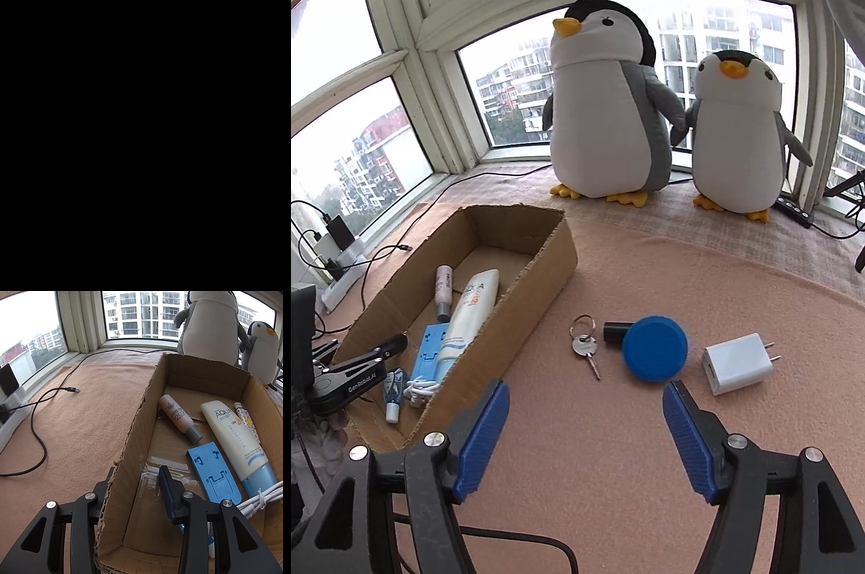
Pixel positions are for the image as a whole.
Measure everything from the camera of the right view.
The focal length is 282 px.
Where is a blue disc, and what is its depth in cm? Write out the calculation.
Location: (654, 349)
Edge pixels: (626, 364), (685, 333)
Span in the image = √((685 - 626)² + (364 - 333)²) = 67 px
Real span ≈ 4.9 cm
Distance = focal length · real span / span in the image = 282 · 4.9 / 67 = 20.6 cm
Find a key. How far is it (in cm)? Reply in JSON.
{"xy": [584, 346], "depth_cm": 23.5}
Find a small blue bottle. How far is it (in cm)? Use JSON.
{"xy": [393, 386], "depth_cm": 21.9}
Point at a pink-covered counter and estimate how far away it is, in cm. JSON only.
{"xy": [781, 424], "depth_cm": 16.3}
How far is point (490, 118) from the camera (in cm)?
51.5
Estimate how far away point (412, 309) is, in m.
0.29
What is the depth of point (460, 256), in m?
0.34
